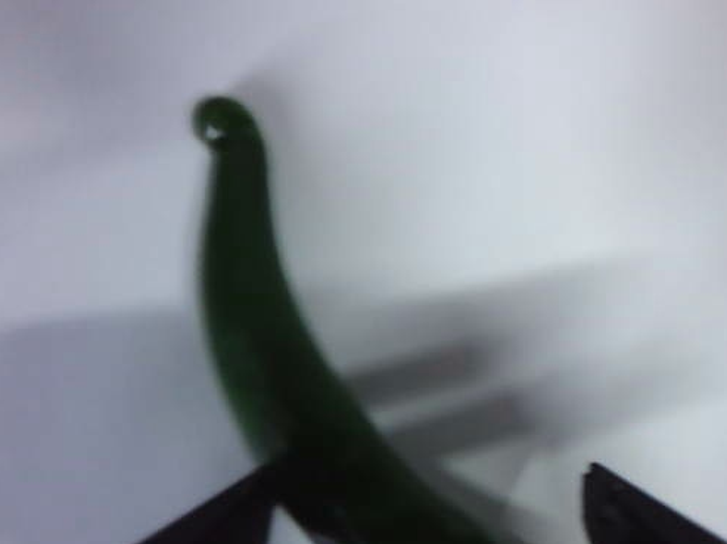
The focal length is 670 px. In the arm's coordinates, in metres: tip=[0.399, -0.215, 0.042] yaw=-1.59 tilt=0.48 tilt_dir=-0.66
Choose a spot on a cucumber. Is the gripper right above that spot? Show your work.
Cucumber: pixel (342, 456)
Where the gripper would land: (428, 488)
Offset right in the image ≈ -0.019 m
Offset up in the image ≈ 0.009 m
Image right, in the arm's axes = (cos(yaw), sin(yaw)) = (cos(-1.59), sin(-1.59)) = (-0.019, -1.000)
Image up, in the arm's axes = (-sin(yaw), cos(yaw)) = (1.000, -0.019)
Move = offset right × image right + offset up × image up = -0.019 × (-0.019, -1.000) + 0.009 × (1.000, -0.019) = (0.009, 0.019) m
New position = tip + move = (0.399, -0.215) + (0.009, 0.019) = (0.408, -0.196) m
Length of the move = √(0.009² + 0.019²) = 0.021 m
Lined up (within 0.02 m)? 0.021 ≥ 0.02, so no
